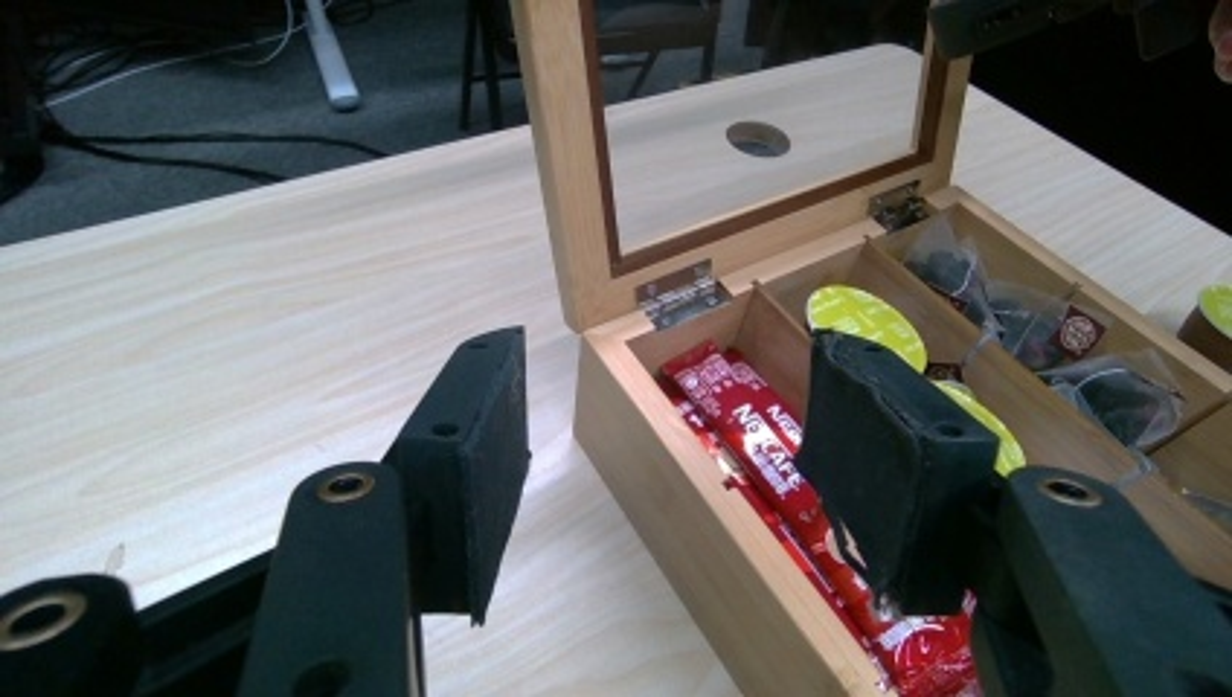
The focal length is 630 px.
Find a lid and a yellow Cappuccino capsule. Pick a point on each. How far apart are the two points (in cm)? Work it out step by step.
Lid: pixel (704, 175), depth ≈ 25.8 cm
Yellow Cappuccino capsule: pixel (849, 312), depth ≈ 26.2 cm
Gap in the image plane ≈ 8.2 cm
Depth gap = 26.2 − 25.8 = 0.4 cm
Distance = √(gap in the image plane² + depth gap²) = √(8.2² + 0.4²) = 8.2 cm
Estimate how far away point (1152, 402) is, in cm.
25.2
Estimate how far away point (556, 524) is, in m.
0.270
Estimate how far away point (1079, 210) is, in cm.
46.0
